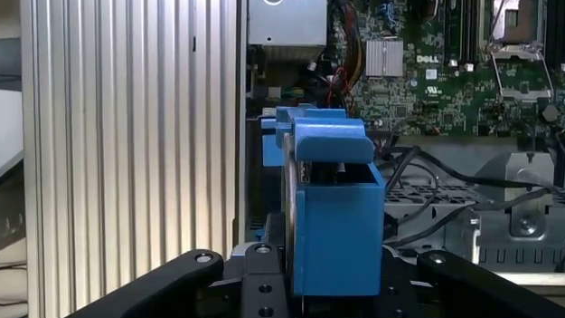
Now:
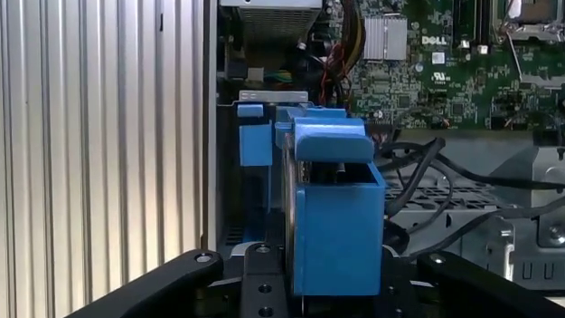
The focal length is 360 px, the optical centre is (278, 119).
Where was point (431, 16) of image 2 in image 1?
[425, 38]
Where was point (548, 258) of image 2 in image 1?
[519, 245]
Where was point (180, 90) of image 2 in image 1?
[210, 101]
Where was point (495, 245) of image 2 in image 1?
[467, 232]
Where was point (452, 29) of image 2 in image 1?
[443, 49]
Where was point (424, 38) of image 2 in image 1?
[418, 57]
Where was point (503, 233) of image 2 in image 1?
[472, 221]
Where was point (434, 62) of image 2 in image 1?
[427, 77]
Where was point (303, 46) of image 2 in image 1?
[313, 67]
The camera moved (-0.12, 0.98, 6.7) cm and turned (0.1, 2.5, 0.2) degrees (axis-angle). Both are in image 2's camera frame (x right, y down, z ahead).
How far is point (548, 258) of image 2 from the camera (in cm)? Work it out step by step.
In image 1: (519, 245)
Lens distortion: small
Corrected for the turn = (519, 245) rotated by (-0.1, -2.5, -0.2) degrees = (497, 241)
Parallax in x = 497 - 548 = -51 px
Pixels from centre = 497 - 278 = 219 px
Depth = (focal length * move right - pixels from centre * move ahead) / parallax = (360 * (-0.12) - 219 * 6.7) / (-51) = (-43.2 - 1467.3) / (-51) = -1510.5 / (-51) = 29.6 cm
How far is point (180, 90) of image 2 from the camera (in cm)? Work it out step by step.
In image 1: (210, 101)
Lens distortion: small
Corrected for the turn = (210, 101) rotated by (-0.1, -2.5, -0.2) degrees = (194, 102)
Parallax in x = 194 - 180 = 14 px
Pixels from centre = 194 - 278 = -84 px
Depth = (focal length * move right - pixels from centre * move ahead) / parallax = (360 * (-0.12) - (-84) * 6.7) / 14 = (-43.2 - (-562.8)) / 14 = 519.6 / 14 = 37.1 cm
